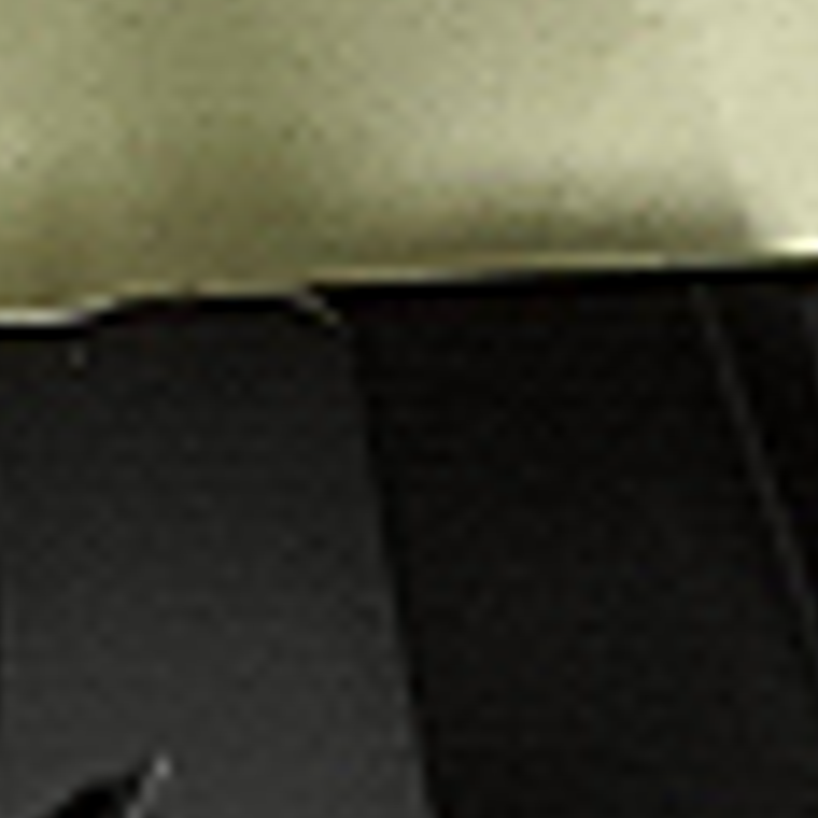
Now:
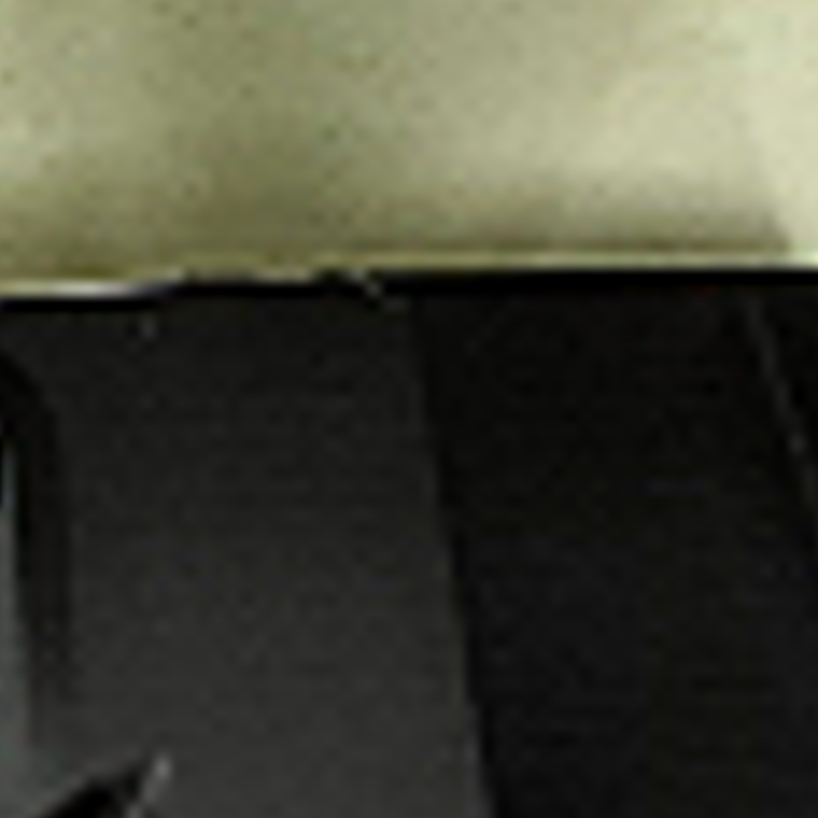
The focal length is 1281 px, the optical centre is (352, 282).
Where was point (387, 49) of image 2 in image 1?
[340, 47]
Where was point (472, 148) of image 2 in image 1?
[429, 145]
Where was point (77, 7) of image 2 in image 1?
[19, 14]
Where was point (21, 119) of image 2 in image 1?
out of view
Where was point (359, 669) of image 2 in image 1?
[300, 702]
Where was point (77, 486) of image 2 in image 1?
[2, 525]
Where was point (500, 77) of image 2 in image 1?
[456, 72]
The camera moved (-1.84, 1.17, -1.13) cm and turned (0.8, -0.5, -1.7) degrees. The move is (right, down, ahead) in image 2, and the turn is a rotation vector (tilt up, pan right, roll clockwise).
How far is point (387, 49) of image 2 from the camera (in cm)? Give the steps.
In image 1: (340, 47)
Lens distortion: small
Corrected for the turn = (340, 47) rotated by (-0.8, 0.5, 1.7) degrees = (358, 65)
Shift in x = 358 - 387 = -29 px
Pixels from centre = 358 - 352 = 6 px
Depth = (focal length * move right - pixels from centre * move ahead) / shift = (1281 * (-1.84) - 6 * (-1.13)) / (-29) = (-2357.04 - (-6.78)) / (-29) = -2350.26 / (-29) = 81.0 cm
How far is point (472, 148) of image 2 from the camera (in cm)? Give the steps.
In image 1: (429, 145)
Lens distortion: small
Corrected for the turn = (429, 145) rotated by (-0.8, 0.5, 1.7) degrees = (444, 165)
Shift in x = 444 - 472 = -28 px
Pixels from centre = 444 - 352 = 92 px
Depth = (focal length * move right - pixels from centre * move ahead) / shift = (1281 * (-1.84) - 92 * (-1.13)) / (-28) = (-2357.04 - (-103.96)) / (-28) = -2253.08 / (-28) = 80.5 cm
